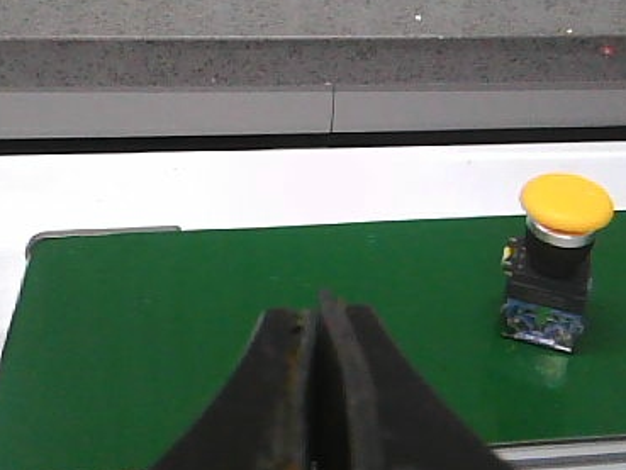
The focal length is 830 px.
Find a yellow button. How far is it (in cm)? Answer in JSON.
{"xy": [569, 204], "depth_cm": 35.0}
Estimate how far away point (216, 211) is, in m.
0.579
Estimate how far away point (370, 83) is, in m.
0.618
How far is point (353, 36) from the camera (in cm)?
59.3
